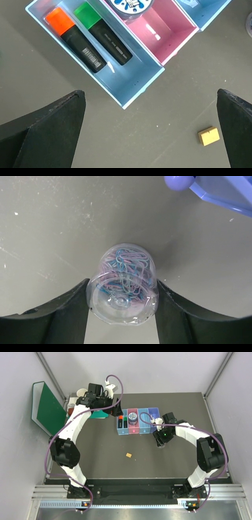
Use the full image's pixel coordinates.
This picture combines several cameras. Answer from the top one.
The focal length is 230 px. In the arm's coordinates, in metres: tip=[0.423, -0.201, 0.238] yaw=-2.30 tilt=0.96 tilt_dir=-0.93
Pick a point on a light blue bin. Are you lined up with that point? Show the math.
Light blue bin: at (134, 94)
Spot straight below the gripper: (115, 86)
Offset right in the image ≈ 0.017 m
Offset up in the image ≈ -0.008 m
Image right, in the arm's axes = (cos(yaw), sin(yaw)) = (cos(-2.30), sin(-2.30)) = (-0.666, -0.746)
Image up, in the arm's axes = (-sin(yaw), cos(yaw)) = (0.746, -0.666)
Move = offset right × image right + offset up × image up = 0.017 × (-0.666, -0.746) + (-0.008) × (0.746, -0.666) = (-0.017, -0.007) m
Target = tip + move = (0.423, -0.201) + (-0.017, -0.007) = (0.406, -0.208) m
Length of the move = √((-0.017)² + (-0.007)²) = 0.018 m
Lined up (within 0.02 m)? 0.018 < 0.02, so yes
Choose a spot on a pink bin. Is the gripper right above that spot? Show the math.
Pink bin: at (169, 24)
Spot straight below the gripper: (115, 86)
Offset right in the image ≈ 0.084 m
Offset up in the image ≈ 0.099 m
Image right, in the arm's axes = (cos(yaw), sin(yaw)) = (cos(-2.30), sin(-2.30)) = (-0.666, -0.746)
Image up, in the arm's axes = (-sin(yaw), cos(yaw)) = (0.746, -0.666)
Move = offset right × image right + offset up × image up = 0.084 × (-0.666, -0.746) + 0.099 × (0.746, -0.666) = (0.018, -0.129) m
Target = tip + move = (0.423, -0.201) + (0.018, -0.129) = (0.441, -0.330) m
Length of the move = √(0.018² + (-0.129)²) = 0.130 m
Lined up (within 0.02 m)? 0.130 ≥ 0.02, so no
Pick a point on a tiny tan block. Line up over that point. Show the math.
Tiny tan block: at (209, 136)
Spot straight below the gripper: (115, 86)
Offset right in the image ≈ 0.163 m
Offset up in the image ≈ -0.086 m
Image right, in the arm's axes = (cos(yaw), sin(yaw)) = (cos(-2.30), sin(-2.30)) = (-0.666, -0.746)
Image up, in the arm's axes = (-sin(yaw), cos(yaw)) = (0.746, -0.666)
Move = offset right × image right + offset up × image up = 0.163 × (-0.666, -0.746) + (-0.086) × (0.746, -0.666) = (-0.173, -0.064) m
Target = tip + move = (0.423, -0.201) + (-0.173, -0.064) = (0.250, -0.265) m
Length of the move = √((-0.173)² + (-0.064)²) = 0.184 m
Already lined up (within 0.02 m)? 0.184 ≥ 0.02, so no
